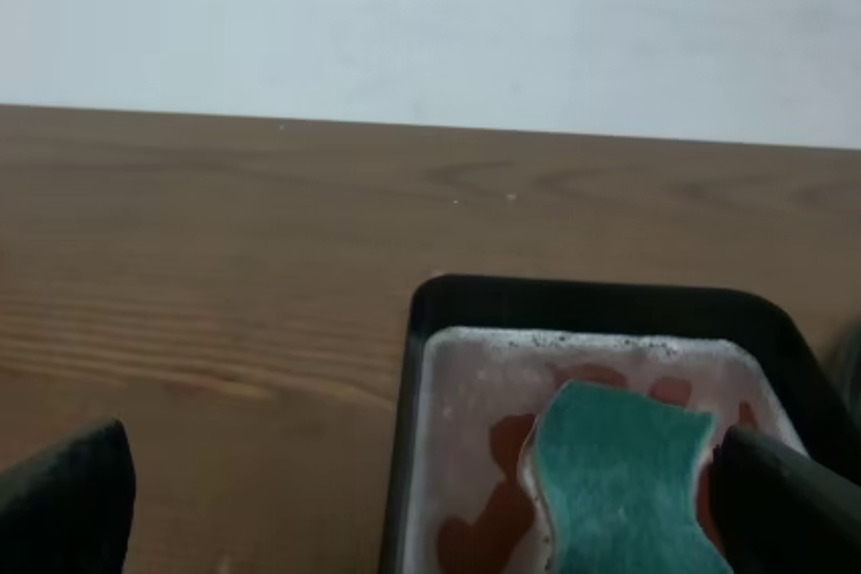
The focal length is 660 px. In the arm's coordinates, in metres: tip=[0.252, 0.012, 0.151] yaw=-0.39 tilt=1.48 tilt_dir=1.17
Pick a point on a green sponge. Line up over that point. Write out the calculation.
Green sponge: at (618, 445)
Going straight down, the gripper lands: below the picture
Offset right in the picture ≈ 0.082 m
Offset up in the picture ≈ 0.114 m
Picture right, in the arm's axes = (cos(yaw), sin(yaw)) = (cos(-0.39), sin(-0.39)) = (0.925, -0.380)
Picture up, in the arm's axes = (-sin(yaw), cos(yaw)) = (0.380, 0.925)
Move = offset right × picture right + offset up × picture up = 0.082 × (0.925, -0.380) + 0.114 × (0.380, 0.925) = (0.119, 0.074) m
New position = tip + move = (0.252, 0.012) + (0.119, 0.074) = (0.371, 0.086) m
Distance to move = √(0.119² + 0.074²) = 0.140 m
Lined up before moving (within 0.02 m)? 0.140 ≥ 0.02, so no
